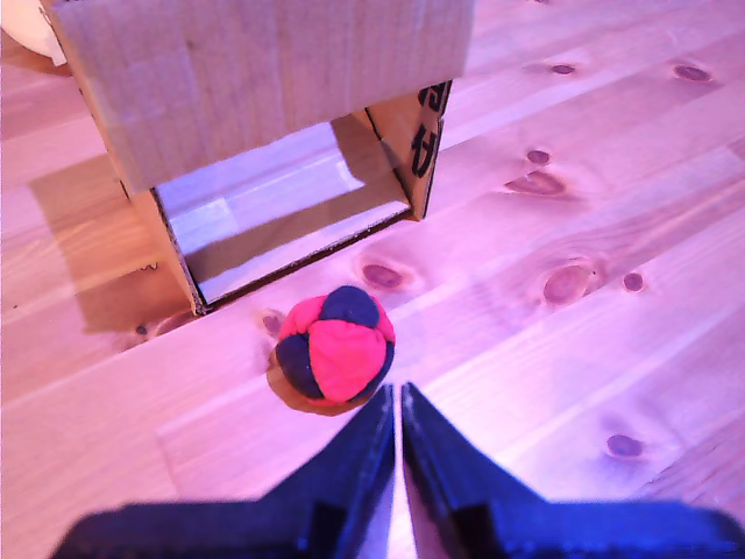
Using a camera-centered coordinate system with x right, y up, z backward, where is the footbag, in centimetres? (-1.8, -2.8, -23.4)
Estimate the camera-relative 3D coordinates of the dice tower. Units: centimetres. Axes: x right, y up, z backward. (-4.4, 7.2, -18.7)
